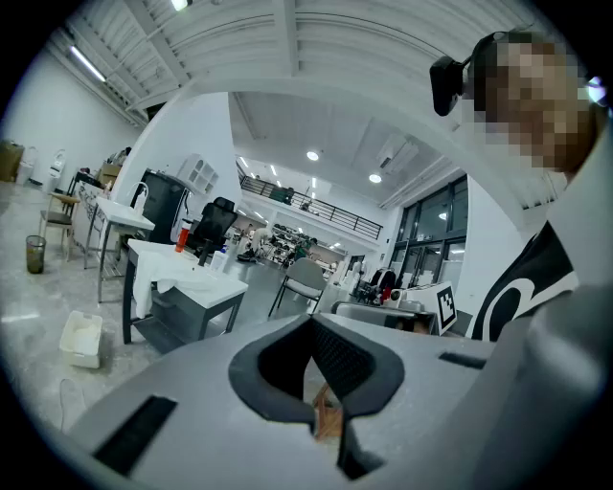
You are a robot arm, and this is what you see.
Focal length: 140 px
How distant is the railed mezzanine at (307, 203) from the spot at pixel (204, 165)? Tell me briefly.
4.87 metres or so.

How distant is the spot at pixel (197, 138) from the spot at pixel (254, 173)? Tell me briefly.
5.22 metres or so.

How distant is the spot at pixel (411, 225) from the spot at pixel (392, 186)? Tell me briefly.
2.03 metres or so.

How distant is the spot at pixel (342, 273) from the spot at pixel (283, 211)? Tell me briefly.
4.08 metres or so.

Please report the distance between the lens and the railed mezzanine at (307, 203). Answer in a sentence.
It's roughly 6.95 metres from the lens.

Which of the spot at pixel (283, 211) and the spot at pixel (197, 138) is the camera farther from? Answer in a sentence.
The spot at pixel (283, 211) is farther.

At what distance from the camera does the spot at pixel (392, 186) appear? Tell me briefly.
5.83 metres.

